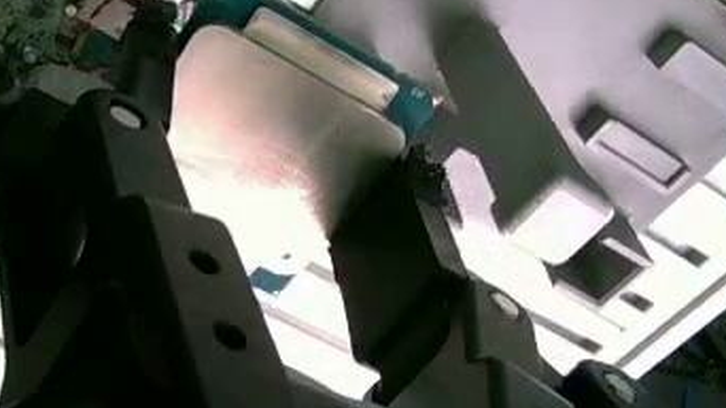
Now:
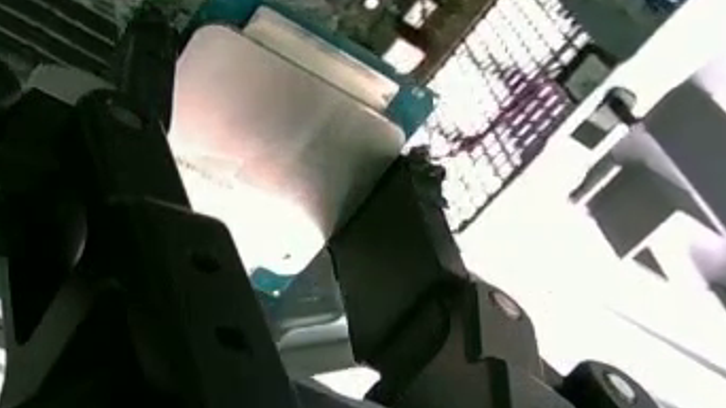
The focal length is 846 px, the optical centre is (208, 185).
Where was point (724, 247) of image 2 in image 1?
hidden
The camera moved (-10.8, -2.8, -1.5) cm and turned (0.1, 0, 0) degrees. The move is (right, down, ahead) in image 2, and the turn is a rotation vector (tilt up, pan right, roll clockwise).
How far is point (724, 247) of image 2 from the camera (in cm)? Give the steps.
Match in image 1: hidden, so can't triangulate
Depth by eye ≈ 45.1 cm
